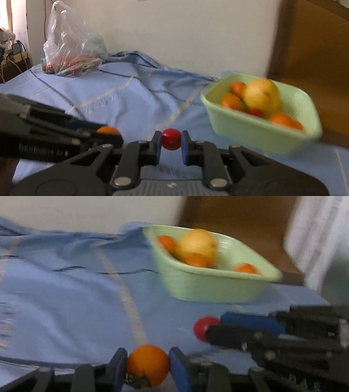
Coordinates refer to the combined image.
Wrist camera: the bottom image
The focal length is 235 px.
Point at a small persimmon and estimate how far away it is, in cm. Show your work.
Position in the image: (147, 364)
Edges: (146, 344), (149, 386)
Size in the image = √((149 - 146)² + (386 - 344)²) = 42 px
Actual size ≈ 2.6 cm
Distance from the camera = focal length × actual size / size in the image = 235 × 2.6 / 42 = 14.5 cm
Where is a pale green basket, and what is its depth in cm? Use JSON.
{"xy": [209, 285], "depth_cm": 27.1}
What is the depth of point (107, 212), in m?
0.39
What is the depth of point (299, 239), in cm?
58.0
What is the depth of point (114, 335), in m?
0.21
